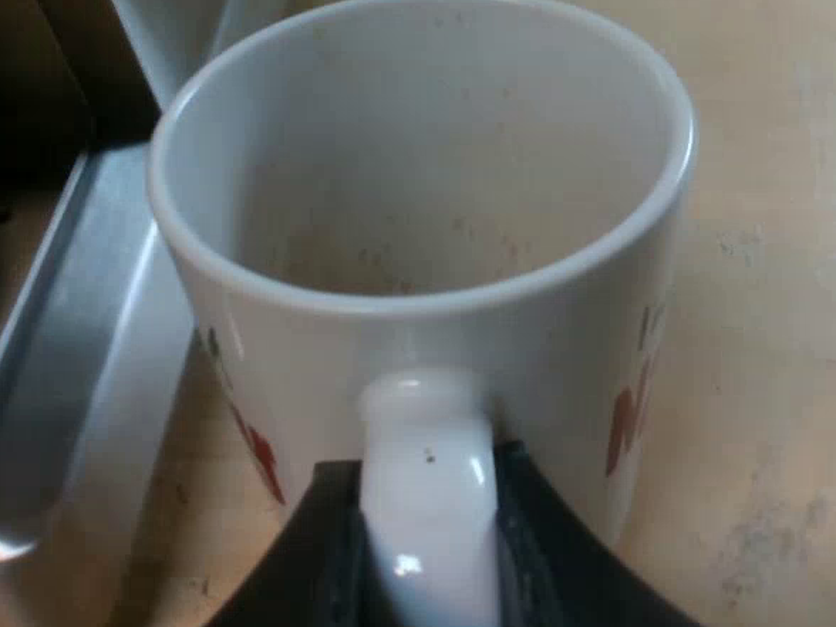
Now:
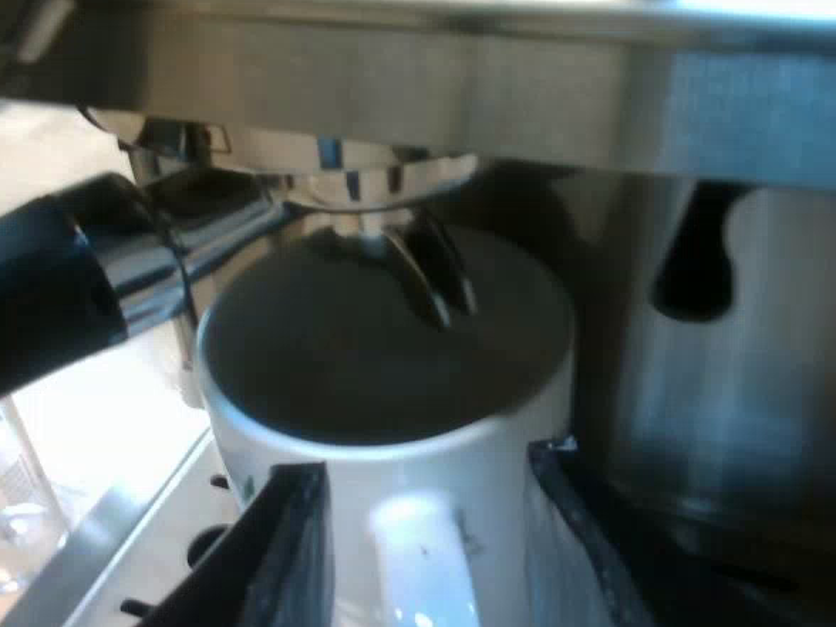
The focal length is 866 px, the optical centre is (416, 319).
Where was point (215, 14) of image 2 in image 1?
out of view
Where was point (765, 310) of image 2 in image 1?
out of view
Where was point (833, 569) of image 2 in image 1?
out of view
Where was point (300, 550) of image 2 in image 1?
on the gripper
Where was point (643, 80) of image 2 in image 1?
out of view
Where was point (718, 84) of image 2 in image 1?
out of view
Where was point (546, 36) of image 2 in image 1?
out of view
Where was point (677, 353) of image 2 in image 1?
out of view
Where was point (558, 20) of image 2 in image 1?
out of view
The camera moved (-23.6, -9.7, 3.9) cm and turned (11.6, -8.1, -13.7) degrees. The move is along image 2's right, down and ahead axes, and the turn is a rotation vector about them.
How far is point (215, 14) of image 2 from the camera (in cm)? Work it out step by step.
Same point in image 1: out of view, so can't triangulate
Estimated depth: about 8.8 cm
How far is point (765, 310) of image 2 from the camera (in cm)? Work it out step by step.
Same point in image 1: out of view, so can't triangulate
Estimated depth: about 20.5 cm
